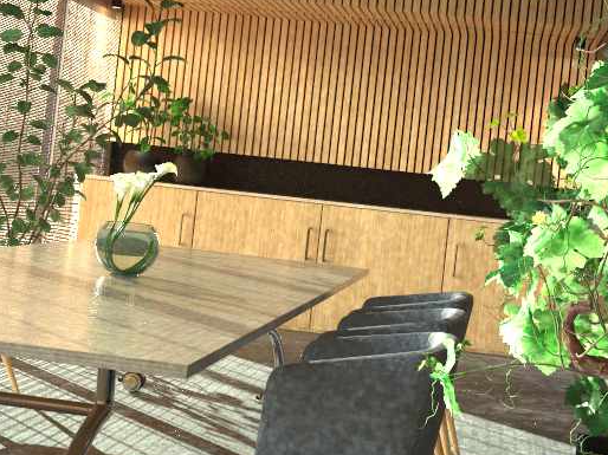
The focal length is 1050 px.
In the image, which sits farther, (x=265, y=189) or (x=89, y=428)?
(x=265, y=189)

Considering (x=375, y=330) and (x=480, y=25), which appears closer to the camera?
(x=375, y=330)

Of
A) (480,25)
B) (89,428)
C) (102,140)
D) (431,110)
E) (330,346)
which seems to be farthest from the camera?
(431,110)

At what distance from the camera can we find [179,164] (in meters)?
10.5

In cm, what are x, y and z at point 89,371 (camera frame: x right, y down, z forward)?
(-145, 98, 733)

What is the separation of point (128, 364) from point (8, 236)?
5.94m

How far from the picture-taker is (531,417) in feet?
23.4

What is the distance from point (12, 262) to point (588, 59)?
271 inches

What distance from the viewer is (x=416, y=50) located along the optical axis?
10.5 meters

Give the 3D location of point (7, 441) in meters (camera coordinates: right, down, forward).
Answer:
(-1.47, 1.06, 5.43)

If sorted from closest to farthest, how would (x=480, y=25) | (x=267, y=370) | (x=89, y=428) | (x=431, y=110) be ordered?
(x=89, y=428) → (x=267, y=370) → (x=480, y=25) → (x=431, y=110)

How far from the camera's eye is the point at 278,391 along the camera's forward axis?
359cm

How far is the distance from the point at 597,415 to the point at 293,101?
28.3ft

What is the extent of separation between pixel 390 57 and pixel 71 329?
7.65 metres

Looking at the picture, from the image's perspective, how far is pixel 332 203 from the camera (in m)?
10.0

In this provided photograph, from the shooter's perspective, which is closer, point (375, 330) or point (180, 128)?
point (375, 330)

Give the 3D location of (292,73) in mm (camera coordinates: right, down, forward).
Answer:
(-113, -1573, 10713)

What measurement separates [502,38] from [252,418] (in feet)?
17.8

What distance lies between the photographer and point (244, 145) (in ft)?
35.6

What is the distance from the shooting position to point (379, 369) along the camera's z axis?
3555 mm

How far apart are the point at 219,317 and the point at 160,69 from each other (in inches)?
293

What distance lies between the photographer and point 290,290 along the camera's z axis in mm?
5038

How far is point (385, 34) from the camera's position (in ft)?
34.5
